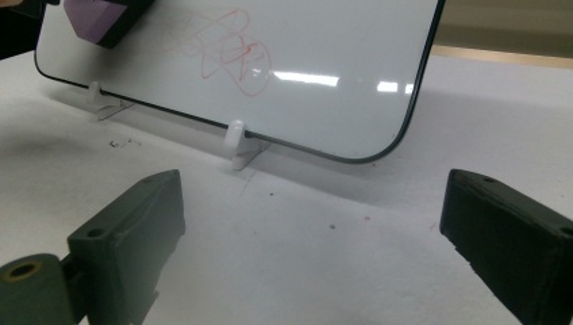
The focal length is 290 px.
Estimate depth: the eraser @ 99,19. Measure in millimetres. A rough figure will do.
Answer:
234 millimetres.
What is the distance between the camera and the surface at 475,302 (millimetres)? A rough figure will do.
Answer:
135 millimetres.
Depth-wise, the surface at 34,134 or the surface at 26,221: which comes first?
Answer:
The surface at 26,221.
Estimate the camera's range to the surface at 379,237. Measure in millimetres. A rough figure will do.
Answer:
165 millimetres.
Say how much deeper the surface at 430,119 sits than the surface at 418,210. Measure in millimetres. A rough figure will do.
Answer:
73 millimetres.
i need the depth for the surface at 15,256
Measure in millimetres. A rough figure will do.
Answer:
169 millimetres.
